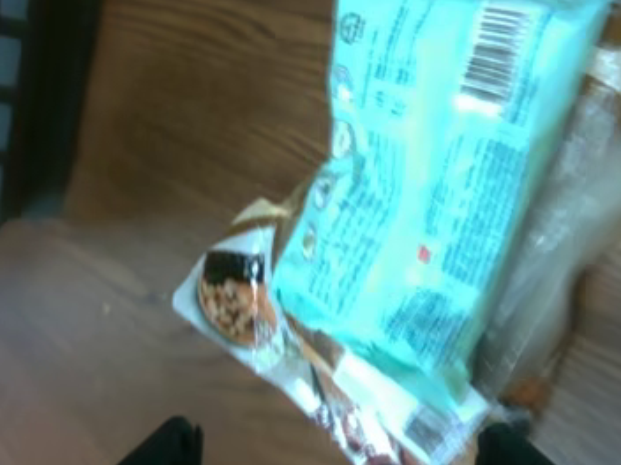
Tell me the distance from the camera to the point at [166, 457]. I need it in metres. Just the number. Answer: 0.079
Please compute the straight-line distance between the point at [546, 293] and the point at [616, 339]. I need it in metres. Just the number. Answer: 0.037
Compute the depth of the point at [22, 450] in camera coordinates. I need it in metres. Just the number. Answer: 0.452
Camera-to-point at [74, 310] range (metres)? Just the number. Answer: 0.390
